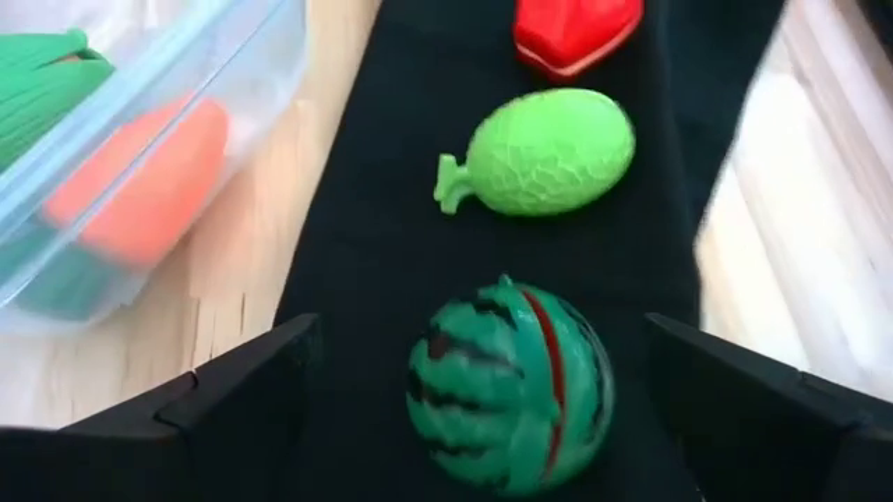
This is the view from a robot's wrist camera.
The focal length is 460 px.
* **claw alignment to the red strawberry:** Right 1.8 inches, up 3.1 inches
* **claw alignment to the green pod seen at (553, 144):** Right 1.2 inches, up 1.4 inches
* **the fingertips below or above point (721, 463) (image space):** Above
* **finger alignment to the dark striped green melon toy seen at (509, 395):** Right 0.3 inches, down 0.9 inches
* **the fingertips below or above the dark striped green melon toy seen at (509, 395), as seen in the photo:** Above
